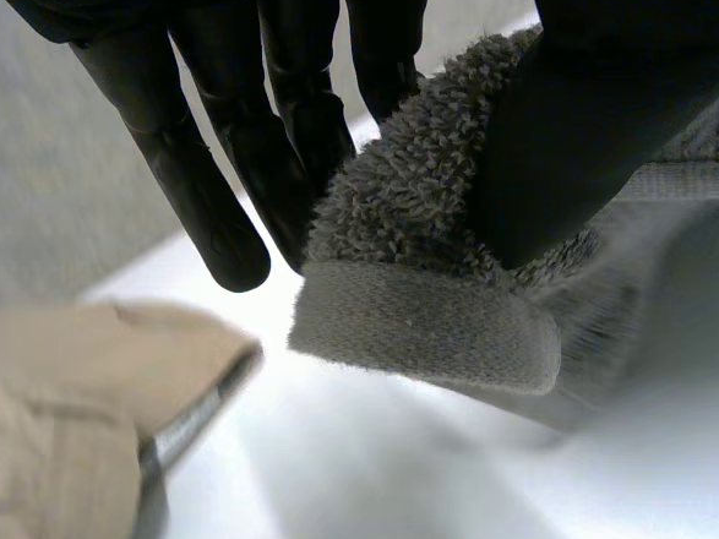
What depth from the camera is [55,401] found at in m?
0.254

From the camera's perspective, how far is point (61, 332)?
14.35 inches

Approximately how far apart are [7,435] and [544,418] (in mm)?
250

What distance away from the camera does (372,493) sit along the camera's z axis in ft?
0.756

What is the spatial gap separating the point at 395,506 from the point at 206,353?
0.189 metres

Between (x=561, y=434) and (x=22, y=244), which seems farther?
(x=22, y=244)

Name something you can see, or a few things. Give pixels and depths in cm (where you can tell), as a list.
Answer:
- beige garment [61, 412]: 25.0 cm
- towel [429, 326]

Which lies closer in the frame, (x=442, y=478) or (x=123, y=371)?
(x=442, y=478)

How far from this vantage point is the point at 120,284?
0.636 metres

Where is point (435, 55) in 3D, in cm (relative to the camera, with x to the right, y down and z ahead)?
(12.7, -35.7, 80.8)

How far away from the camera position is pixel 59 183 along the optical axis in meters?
0.606

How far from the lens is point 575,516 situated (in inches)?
7.42

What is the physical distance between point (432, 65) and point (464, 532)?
765 millimetres

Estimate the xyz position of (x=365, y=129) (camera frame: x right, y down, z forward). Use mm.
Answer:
(10, -226, 780)

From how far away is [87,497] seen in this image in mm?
218

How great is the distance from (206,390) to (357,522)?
0.159m

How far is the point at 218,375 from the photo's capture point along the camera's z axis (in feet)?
1.126
